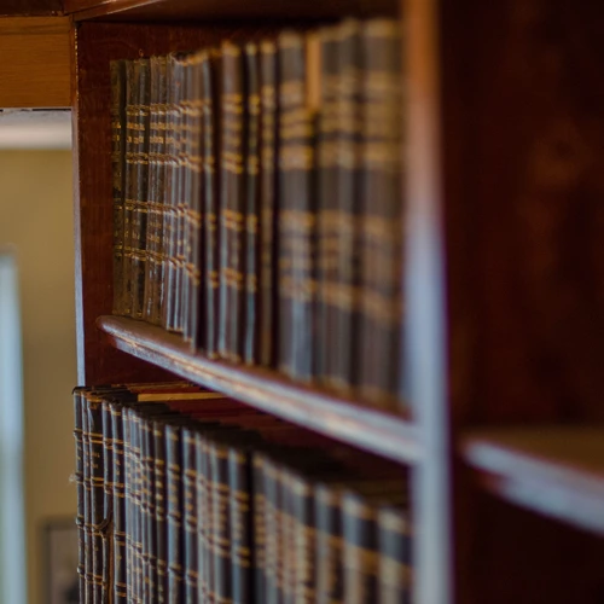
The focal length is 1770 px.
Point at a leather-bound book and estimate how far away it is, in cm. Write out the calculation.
Position in the image: (382, 215)
Edge pixels: (382, 19), (382, 407)
Span in pixels = 407 - 19 = 388 px
True span: about 25.7 cm
Depth = focal length * true span / span in pixels = 1770 * 25.7 / 388 = 117.2 cm
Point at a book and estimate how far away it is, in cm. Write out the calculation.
Position in the image: (231, 202)
Edge pixels: (231, 42), (231, 359)
Span in pixels = 359 - 42 = 317 px
True span: about 25.1 cm
Depth = focal length * true span / span in pixels = 1770 * 25.1 / 317 = 140.1 cm
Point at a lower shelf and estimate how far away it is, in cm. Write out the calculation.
Position in the image: (271, 391)
Edge pixels: (97, 324), (420, 449)
Span in pixels = sqrt((420 - 97)^2 + (449 - 324)^2) = 346 px
True span: about 25.4 cm
Depth = focal length * true span / span in pixels = 1770 * 25.4 / 346 = 129.9 cm
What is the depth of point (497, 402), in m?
1.116
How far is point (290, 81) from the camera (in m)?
1.309
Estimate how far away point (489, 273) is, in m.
1.114
